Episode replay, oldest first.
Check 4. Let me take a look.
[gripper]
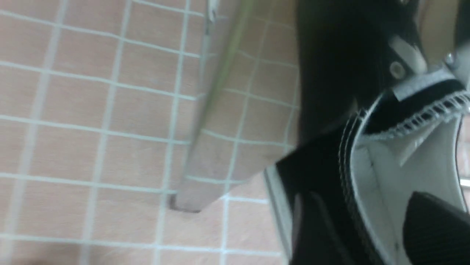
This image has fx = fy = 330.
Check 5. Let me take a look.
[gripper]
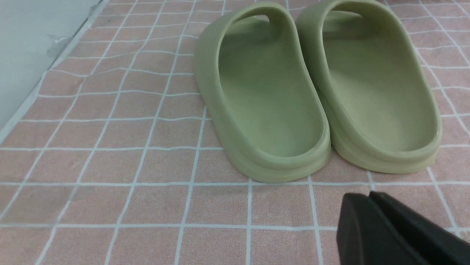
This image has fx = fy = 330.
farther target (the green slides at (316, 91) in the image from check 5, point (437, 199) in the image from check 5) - The green slides at (316, 91) in the image from check 5.
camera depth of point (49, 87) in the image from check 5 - 38.7 centimeters.
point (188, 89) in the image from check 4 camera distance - 27.3 centimeters.
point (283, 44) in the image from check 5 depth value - 34.0 centimeters.
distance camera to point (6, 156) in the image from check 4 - 22.7 centimeters.
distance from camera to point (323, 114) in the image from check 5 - 27.6 centimeters.
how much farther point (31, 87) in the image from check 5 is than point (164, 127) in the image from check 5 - 9.1 centimeters.
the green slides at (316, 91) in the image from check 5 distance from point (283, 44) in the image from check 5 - 7.5 centimeters.
